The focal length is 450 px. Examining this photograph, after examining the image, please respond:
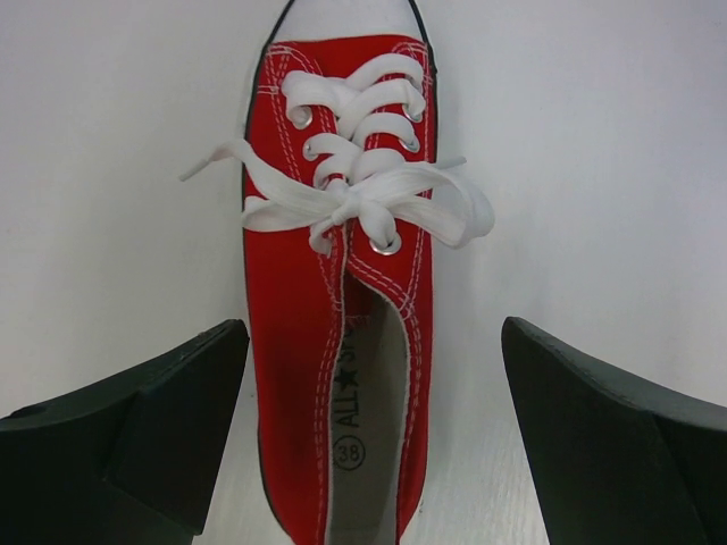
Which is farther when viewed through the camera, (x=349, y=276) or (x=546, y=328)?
(x=546, y=328)

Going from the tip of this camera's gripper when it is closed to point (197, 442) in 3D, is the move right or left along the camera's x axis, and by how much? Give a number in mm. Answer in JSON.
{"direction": "left", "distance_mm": 44}

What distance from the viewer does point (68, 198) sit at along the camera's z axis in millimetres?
214

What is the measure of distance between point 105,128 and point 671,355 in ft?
0.965

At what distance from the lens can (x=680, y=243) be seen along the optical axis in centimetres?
21.1

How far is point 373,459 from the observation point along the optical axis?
0.172 metres

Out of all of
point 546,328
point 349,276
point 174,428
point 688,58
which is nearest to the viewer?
point 174,428

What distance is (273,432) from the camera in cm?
15.2

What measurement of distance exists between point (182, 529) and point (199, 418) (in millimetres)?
25

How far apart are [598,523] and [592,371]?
1.16 inches

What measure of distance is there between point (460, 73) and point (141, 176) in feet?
0.561

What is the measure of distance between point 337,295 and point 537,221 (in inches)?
4.61

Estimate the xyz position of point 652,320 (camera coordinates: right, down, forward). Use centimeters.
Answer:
(13.0, 2.2, 20.2)

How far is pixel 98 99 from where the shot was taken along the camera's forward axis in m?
0.227

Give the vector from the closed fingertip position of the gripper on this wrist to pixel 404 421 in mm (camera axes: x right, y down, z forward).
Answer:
(9, 24, -20)

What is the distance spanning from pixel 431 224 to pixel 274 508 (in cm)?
11.2

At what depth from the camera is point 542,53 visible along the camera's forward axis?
0.772 feet

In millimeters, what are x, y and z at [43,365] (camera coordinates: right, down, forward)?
(-145, 41, 195)

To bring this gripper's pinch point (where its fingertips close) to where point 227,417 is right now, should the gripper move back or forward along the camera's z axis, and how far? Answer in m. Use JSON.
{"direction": "back", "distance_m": 0.018}

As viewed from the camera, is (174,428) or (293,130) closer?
(174,428)

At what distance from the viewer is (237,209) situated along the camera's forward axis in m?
0.213

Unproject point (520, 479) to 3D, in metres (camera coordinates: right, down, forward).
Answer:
(0.064, 0.087, 0.186)

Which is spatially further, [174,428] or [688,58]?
[688,58]

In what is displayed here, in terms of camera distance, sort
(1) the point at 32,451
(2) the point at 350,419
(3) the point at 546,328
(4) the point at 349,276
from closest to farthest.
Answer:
1. (1) the point at 32,451
2. (4) the point at 349,276
3. (2) the point at 350,419
4. (3) the point at 546,328

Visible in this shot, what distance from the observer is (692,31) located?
9.41 inches

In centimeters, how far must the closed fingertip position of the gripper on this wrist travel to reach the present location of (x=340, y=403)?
4.5

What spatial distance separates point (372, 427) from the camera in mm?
175
